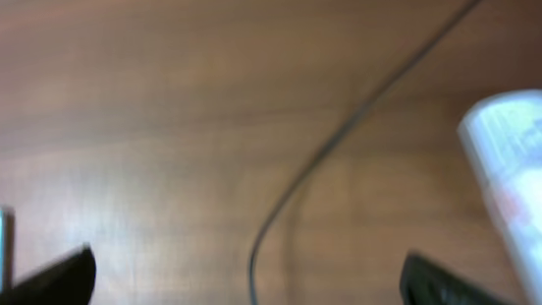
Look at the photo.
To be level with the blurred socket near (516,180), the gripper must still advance 94 mm.
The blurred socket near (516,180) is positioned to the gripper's right.
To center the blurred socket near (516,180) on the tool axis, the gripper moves 161 mm to the right and 24 mm down.
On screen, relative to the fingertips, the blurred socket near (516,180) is higher.
